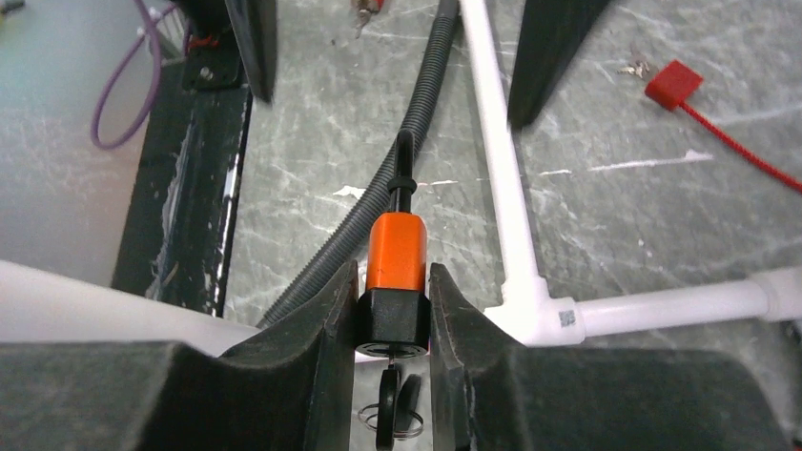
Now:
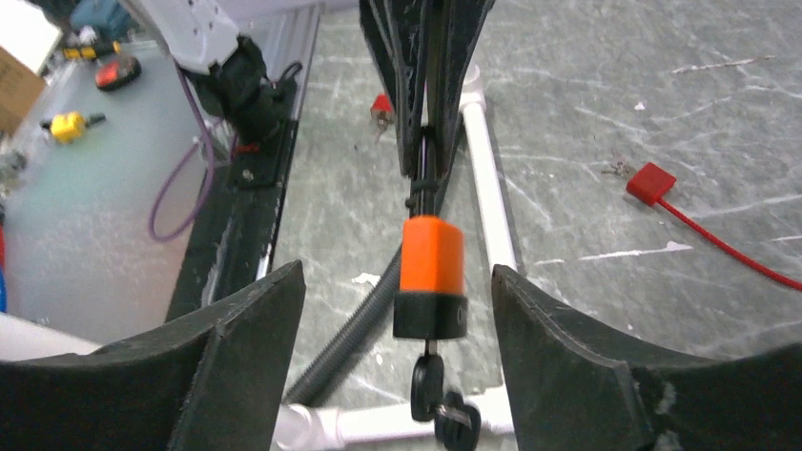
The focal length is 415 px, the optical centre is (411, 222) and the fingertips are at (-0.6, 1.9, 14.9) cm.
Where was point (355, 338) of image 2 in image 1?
[338, 256]
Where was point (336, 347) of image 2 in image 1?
[316, 266]
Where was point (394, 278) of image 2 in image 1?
[381, 192]
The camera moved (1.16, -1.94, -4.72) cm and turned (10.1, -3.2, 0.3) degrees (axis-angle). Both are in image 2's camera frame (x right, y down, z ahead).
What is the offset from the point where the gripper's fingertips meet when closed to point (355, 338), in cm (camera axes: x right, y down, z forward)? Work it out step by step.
Match in image 1: (338, 256)
Lens distortion: small
Corrected for the turn = (338, 256) rotated by (-10.1, 3.2, -0.3) degrees = (360, 331)
Parallax in y = 331 - 338 = -7 px, too small to triangulate
Estimated depth ≈ 39.2 cm
Right of the camera = (x - centre x) · depth / focal length = (355 - 411) · 39.2 / 415 = -5.3 cm
Down from the camera = (y - centre y) · depth / focal length = (338 - 222) · 39.2 / 415 = 11.0 cm
Offset = (right, down, depth) - fingertips = (-5.3, 11.0, 39.2) - (-0.6, 1.9, 14.9) = (-4.7, 9.1, 24.3) cm
If I closed now, would that point be between the fingertips? no
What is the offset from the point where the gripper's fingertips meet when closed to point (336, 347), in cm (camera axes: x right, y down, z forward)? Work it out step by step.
Match in image 1: (316, 266)
Lens distortion: small
Corrected for the turn = (316, 266) rotated by (-10.1, 3.2, -0.3) degrees = (338, 342)
Parallax in y = 342 - 347 = -5 px, too small to triangulate
Estimated depth ≈ 38.7 cm
Right of the camera = (x - centre x) · depth / focal length = (336 - 411) · 38.7 / 415 = -7.0 cm
Down from the camera = (y - centre y) · depth / focal length = (347 - 222) · 38.7 / 415 = 11.7 cm
Offset = (right, down, depth) - fingertips = (-7.0, 11.7, 38.7) - (-0.6, 1.9, 14.9) = (-6.4, 9.8, 23.8) cm
If I closed now, would that point be between the fingertips? no
